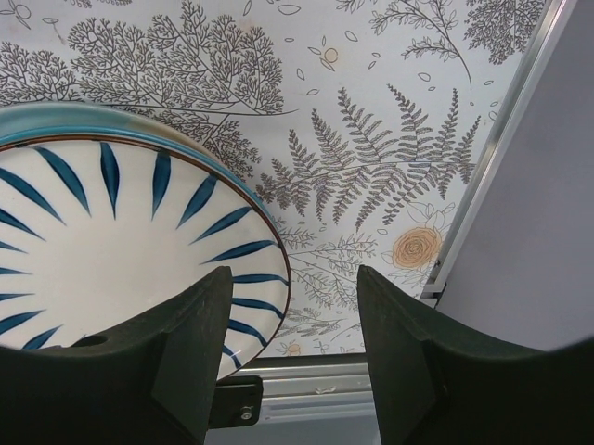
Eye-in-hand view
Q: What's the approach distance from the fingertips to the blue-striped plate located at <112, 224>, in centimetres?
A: 4.8
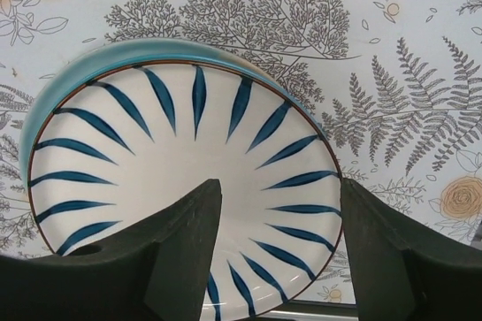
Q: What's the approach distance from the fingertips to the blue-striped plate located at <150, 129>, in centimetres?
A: 6.1
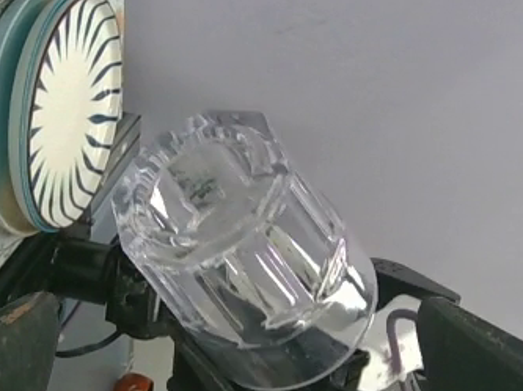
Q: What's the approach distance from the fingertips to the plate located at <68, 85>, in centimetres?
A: 34.5
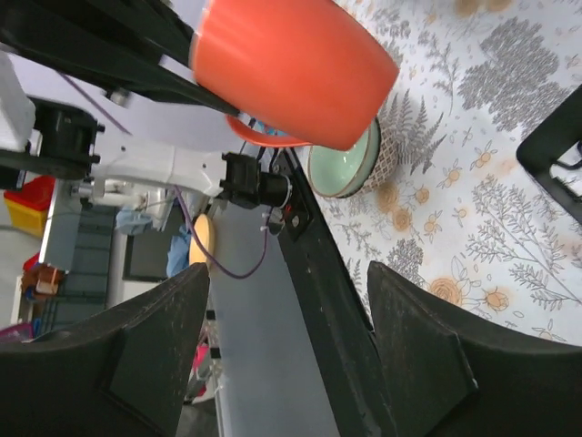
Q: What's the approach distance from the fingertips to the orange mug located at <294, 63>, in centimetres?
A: 10.2
